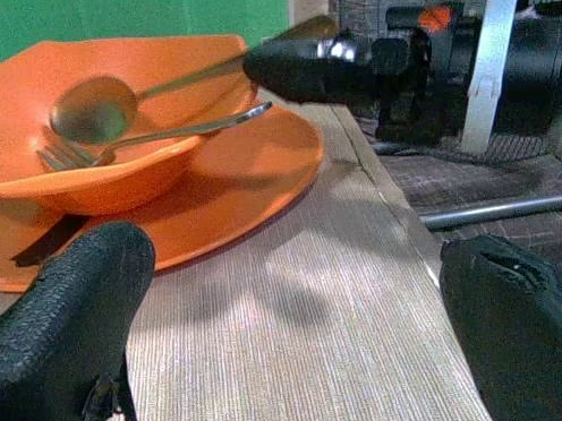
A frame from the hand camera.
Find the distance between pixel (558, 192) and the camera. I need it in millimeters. 605
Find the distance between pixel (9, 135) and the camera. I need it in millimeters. 259
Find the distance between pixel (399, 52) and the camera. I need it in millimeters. 167
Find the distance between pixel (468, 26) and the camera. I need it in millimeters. 168
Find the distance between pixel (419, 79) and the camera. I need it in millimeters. 173
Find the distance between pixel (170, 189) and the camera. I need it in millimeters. 244
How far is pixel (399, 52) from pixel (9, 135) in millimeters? 222
